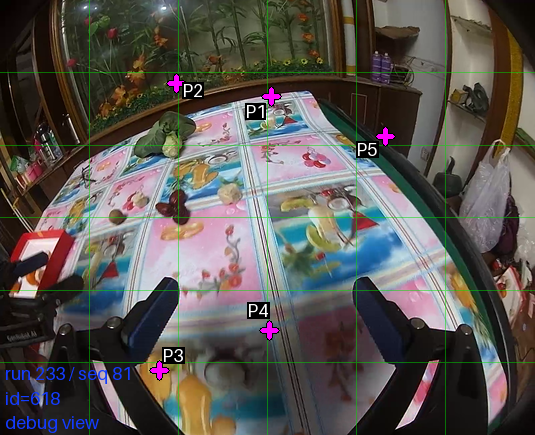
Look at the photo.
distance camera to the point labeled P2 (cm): 92.2
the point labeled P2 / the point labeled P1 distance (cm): 89.0
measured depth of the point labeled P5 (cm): 108.2
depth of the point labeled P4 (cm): 13.3
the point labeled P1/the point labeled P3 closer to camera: point labeled P3
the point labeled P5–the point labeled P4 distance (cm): 137.3
